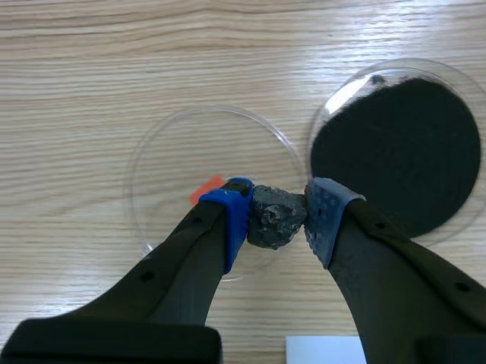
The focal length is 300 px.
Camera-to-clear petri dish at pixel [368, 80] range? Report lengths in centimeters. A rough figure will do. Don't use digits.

Fifteen centimetres.

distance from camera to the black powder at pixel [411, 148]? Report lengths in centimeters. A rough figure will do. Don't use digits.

Fifteen centimetres.

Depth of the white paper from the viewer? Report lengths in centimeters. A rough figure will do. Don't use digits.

Sixteen centimetres.

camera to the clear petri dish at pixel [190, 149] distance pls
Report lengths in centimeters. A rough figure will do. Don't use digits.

Sixteen centimetres.

